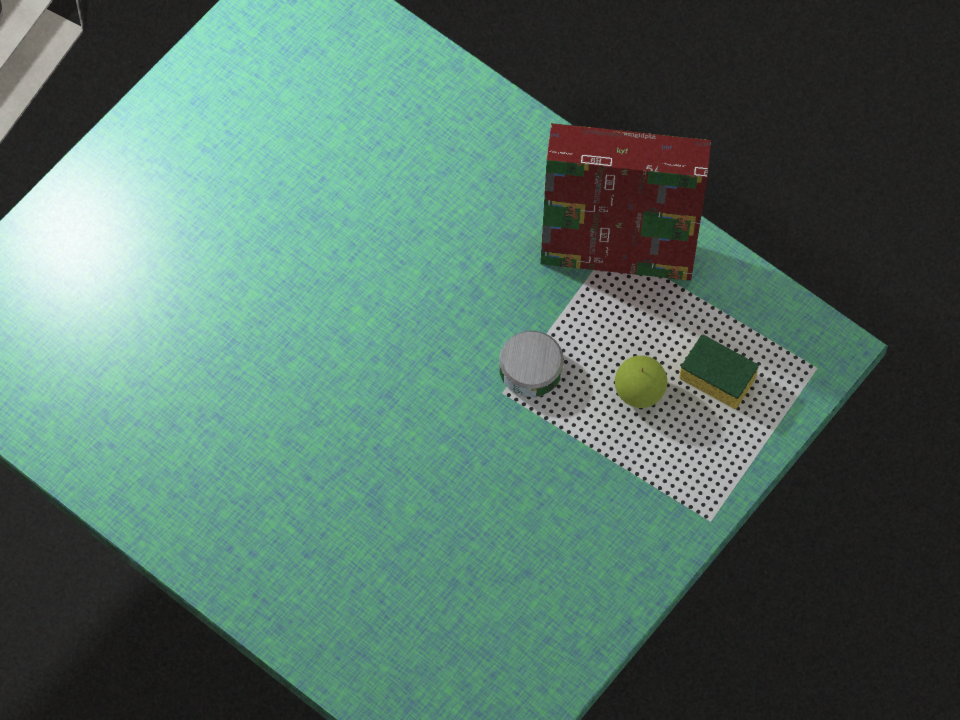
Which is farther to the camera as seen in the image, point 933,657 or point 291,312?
point 933,657

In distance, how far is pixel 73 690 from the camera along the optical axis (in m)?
4.753

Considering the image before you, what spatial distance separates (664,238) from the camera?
403.7cm

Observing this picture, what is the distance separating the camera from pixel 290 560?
3.959m

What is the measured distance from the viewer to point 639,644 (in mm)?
3921

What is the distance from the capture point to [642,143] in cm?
389.7

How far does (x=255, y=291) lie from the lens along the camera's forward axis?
4.125 meters

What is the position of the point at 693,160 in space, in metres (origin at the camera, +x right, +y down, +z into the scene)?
(0.270, -0.253, 3.887)

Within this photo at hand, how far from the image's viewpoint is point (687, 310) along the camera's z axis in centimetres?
411.8

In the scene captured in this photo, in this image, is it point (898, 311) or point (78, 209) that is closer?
point (78, 209)

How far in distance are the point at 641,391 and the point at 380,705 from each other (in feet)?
1.755

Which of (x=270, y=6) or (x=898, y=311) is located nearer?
(x=270, y=6)

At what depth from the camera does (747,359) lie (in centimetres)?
404.4

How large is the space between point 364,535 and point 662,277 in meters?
0.546

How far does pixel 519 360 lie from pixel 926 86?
4.786 ft

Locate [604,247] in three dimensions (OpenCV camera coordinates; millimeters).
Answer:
(165, -149, 4080)

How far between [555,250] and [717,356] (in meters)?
0.262
